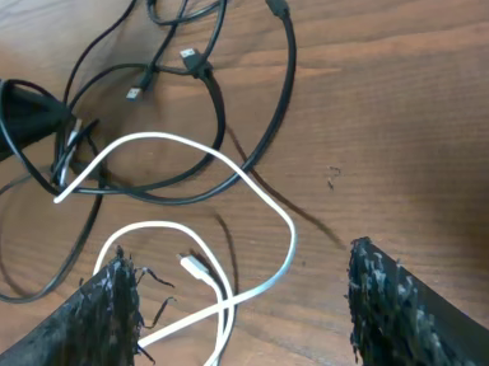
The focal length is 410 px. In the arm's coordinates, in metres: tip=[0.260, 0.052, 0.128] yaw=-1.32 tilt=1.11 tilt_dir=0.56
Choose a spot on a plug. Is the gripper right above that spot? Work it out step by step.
Plug: at (275, 1)
Where the gripper would land: (383, 350)
Offset right in the image ≈ -0.032 m
Offset up in the image ≈ 0.256 m
Image right, in the arm's axes = (cos(yaw), sin(yaw)) = (cos(-1.32), sin(-1.32)) = (0.248, -0.969)
Image up, in the arm's axes = (-sin(yaw), cos(yaw)) = (0.969, 0.248)
Move = offset right · image right + offset up · image up = -0.032 · (0.248, -0.969) + 0.256 · (0.969, 0.248) = (0.240, 0.094) m
New position = tip + move = (0.260, 0.052) + (0.240, 0.094) = (0.500, 0.146) m
Length of the move = √(0.240² + 0.094²) = 0.258 m
Lined up (within 0.02 m)? 0.258 ≥ 0.02, so no
